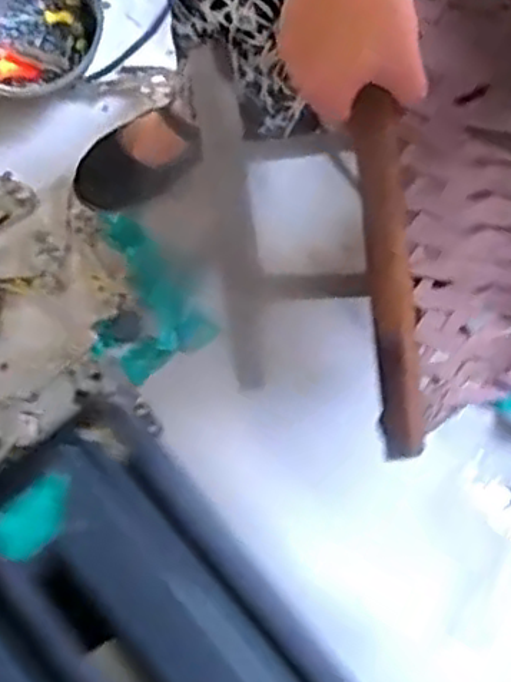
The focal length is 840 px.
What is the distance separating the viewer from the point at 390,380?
58.7cm

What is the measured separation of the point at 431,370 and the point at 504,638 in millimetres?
456

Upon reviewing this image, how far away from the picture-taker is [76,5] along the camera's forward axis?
111.4 centimetres

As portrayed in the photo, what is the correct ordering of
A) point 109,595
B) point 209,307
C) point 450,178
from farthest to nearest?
point 209,307 → point 450,178 → point 109,595

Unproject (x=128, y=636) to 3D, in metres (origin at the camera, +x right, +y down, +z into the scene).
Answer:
(-0.060, 0.139, 0.385)

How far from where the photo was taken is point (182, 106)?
0.998 meters

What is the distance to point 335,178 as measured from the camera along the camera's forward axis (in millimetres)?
1037

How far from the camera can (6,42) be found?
3.671ft

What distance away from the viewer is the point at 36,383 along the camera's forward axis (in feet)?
3.295

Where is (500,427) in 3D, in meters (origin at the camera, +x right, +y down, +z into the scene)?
(0.288, 0.102, 0.979)

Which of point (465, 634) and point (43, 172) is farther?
point (43, 172)

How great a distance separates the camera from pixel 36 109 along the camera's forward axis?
109.8 centimetres

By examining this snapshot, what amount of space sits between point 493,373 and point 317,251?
414 mm

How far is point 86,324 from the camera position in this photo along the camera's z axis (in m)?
1.026

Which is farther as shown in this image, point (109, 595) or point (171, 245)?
point (171, 245)

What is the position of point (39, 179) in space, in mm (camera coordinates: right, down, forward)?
(-271, -201, 1060)

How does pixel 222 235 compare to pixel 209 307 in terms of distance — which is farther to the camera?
pixel 209 307

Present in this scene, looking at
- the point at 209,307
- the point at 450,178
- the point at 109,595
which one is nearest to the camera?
the point at 109,595

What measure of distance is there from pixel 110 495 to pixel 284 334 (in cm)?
55.9

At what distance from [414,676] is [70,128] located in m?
0.778

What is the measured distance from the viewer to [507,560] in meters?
0.929

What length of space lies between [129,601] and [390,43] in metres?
0.348

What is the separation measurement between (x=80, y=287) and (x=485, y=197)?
0.565 metres
